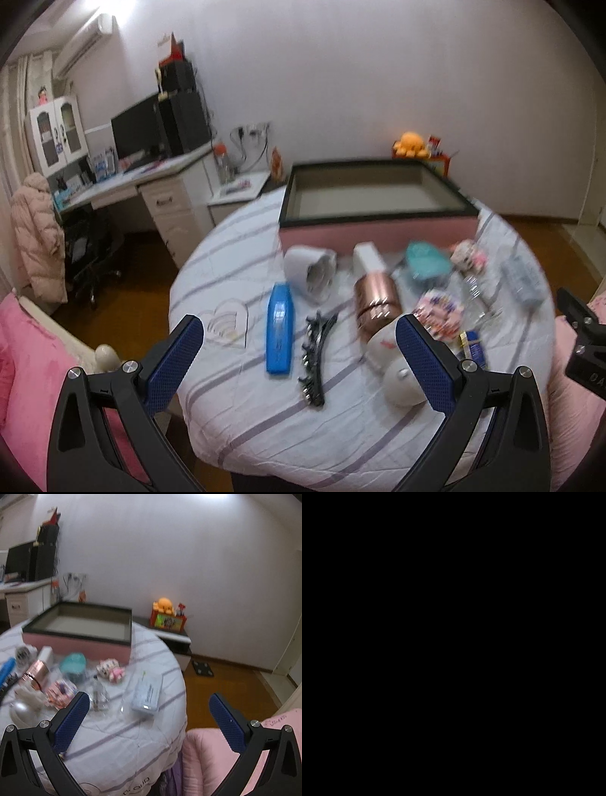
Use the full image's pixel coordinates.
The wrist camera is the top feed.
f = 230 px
Q1. Tell me if the blue case @ (279, 329) would slide into a 1.7 inches opening without touching the sides.
a) Yes
b) No
A1. a

Q2. Could you check which is nearer to the camera, the white dome @ (401, 382) or the teal lid @ (428, 259)?
a) the teal lid
b) the white dome
A2. b

Q3. Tell me the distance from the viewpoint to the black hair clip @ (316, 359).
a) 12 inches
b) 7 inches
A3. b

Q4. For the log: distance between the striped white cloth @ (341, 427) and the blue case @ (279, 329)?
a) 4 inches
b) 7 inches
A4. a

